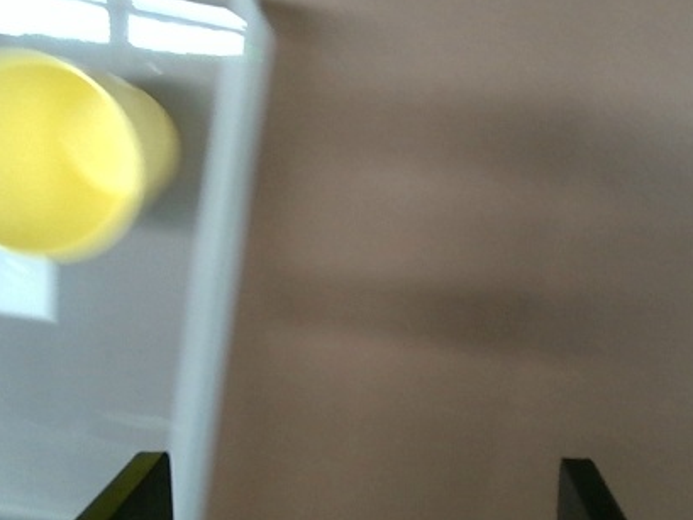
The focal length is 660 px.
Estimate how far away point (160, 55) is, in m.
0.316
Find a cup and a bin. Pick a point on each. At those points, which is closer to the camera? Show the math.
Cup: at (39, 151), depth ≈ 29.4 cm
Bin: at (226, 256), depth ≈ 34.1 cm
Depths: 29.4 < 34.1
Closer: cup
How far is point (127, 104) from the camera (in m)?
0.256
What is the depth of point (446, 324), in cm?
35.4
